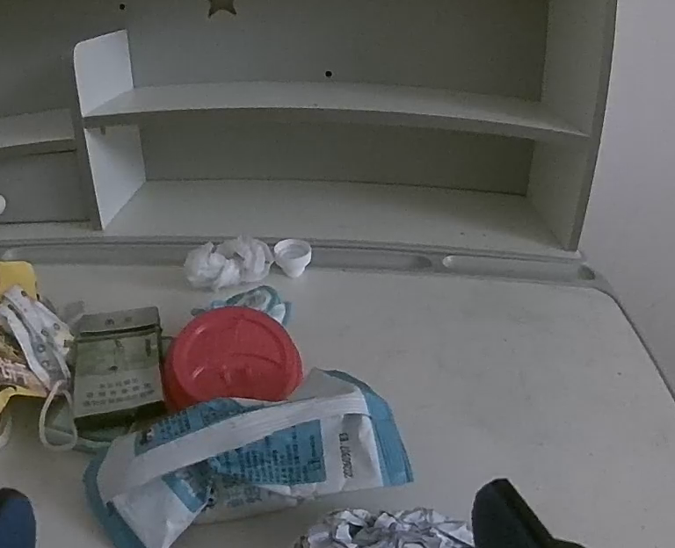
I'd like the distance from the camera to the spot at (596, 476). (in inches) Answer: Around 11.1 inches.
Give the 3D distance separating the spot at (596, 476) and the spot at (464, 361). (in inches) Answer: Around 4.9 inches.
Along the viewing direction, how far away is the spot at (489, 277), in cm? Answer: Around 47.1 centimeters.
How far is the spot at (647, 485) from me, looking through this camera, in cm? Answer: Around 27.3 centimeters.
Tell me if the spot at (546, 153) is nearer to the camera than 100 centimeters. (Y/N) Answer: Y.
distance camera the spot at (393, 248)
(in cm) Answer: Around 50.7 centimeters.
